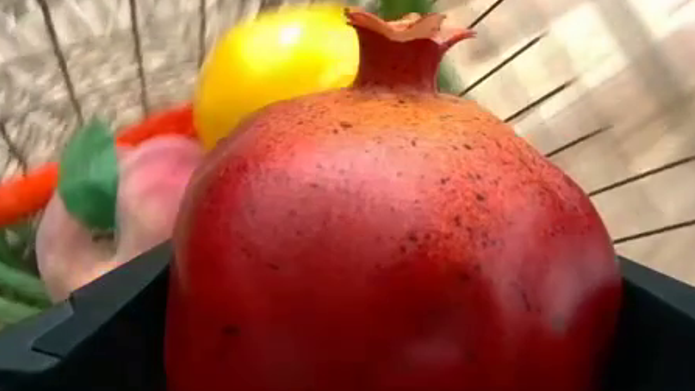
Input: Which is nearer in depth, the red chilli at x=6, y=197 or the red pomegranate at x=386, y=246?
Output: The red pomegranate is closest.
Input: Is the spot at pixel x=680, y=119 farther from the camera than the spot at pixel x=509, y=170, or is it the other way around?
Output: It would be the spot at pixel x=680, y=119.
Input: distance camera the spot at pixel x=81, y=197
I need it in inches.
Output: Close to 6.7 inches.
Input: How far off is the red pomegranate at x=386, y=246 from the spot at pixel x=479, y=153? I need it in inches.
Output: My estimate is 0.8 inches.
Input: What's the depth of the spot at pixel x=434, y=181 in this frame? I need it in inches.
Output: Roughly 2.7 inches.
